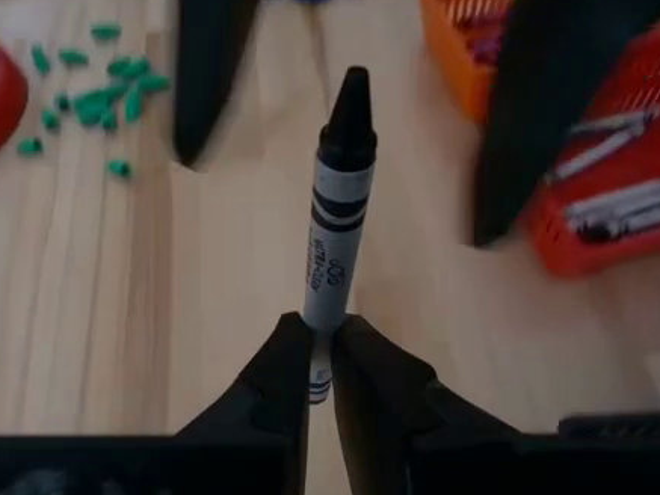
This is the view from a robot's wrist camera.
the black crayon at pixel (x=336, y=205) z-depth: 77 millimetres
farther of the spot at pixel (x=316, y=442) and the spot at pixel (x=438, y=246): the spot at pixel (x=438, y=246)
sensor-to-spot at pixel (x=422, y=225) distance: 306 millimetres
